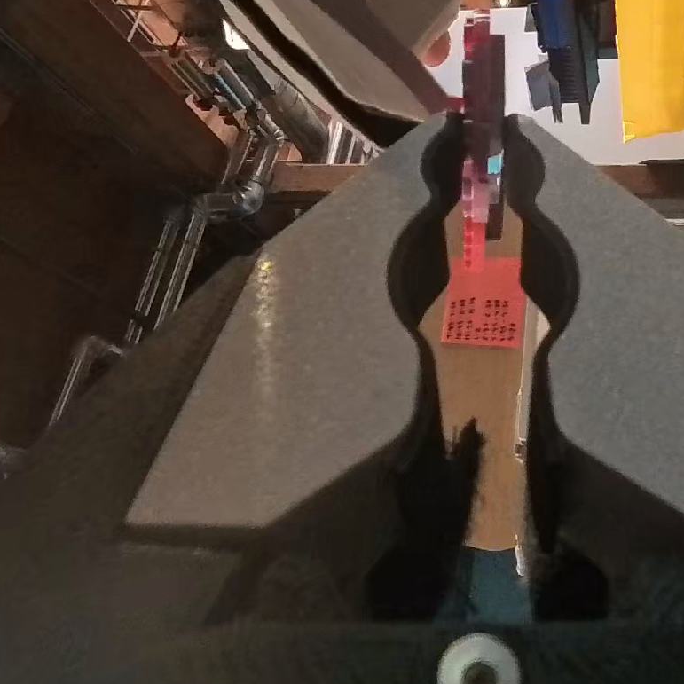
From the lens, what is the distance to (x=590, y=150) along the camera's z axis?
3896 millimetres

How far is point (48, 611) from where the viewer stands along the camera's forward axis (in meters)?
0.070

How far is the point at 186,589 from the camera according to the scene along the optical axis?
69mm

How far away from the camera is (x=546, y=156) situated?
109 millimetres

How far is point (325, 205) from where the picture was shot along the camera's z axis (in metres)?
0.106

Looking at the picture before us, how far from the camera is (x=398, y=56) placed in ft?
0.495

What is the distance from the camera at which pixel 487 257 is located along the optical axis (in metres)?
0.616

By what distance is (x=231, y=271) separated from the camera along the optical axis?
0.100 meters

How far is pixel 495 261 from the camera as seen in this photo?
0.611 m
